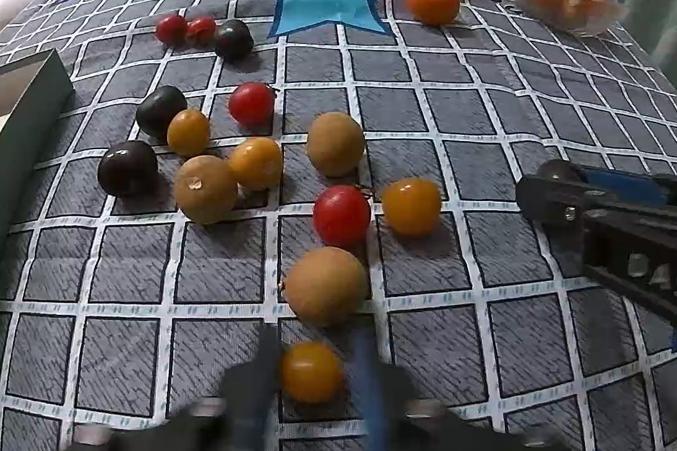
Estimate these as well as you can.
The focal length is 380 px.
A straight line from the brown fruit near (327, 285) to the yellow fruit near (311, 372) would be 1.1 in long.
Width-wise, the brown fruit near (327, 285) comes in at 1.1 in.
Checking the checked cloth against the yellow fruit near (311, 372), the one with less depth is the yellow fruit.
